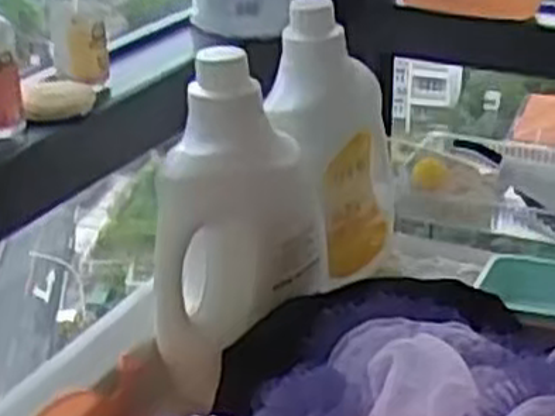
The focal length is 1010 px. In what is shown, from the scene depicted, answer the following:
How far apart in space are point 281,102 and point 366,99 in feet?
0.301

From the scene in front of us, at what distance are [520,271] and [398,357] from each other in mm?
389

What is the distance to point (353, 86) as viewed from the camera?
0.981 m

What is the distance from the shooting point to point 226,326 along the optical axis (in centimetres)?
82.6

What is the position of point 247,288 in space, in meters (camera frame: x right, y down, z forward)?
(-0.023, 0.065, 0.820)

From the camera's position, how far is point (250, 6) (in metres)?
0.987

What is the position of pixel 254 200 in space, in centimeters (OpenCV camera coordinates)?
(-1.7, -0.5, 82.3)

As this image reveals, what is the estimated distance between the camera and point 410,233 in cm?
108.3

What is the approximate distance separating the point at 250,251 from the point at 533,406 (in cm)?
31.7

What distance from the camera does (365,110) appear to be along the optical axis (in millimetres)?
1004

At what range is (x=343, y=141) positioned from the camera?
1.019 meters

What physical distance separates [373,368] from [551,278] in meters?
0.397

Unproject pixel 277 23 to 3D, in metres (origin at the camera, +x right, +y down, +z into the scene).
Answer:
(0.001, -0.179, 1.002)

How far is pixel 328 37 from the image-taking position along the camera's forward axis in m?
0.911

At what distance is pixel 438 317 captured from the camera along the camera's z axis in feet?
2.456

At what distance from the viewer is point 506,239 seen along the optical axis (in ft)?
3.469

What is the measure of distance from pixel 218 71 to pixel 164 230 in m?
0.139
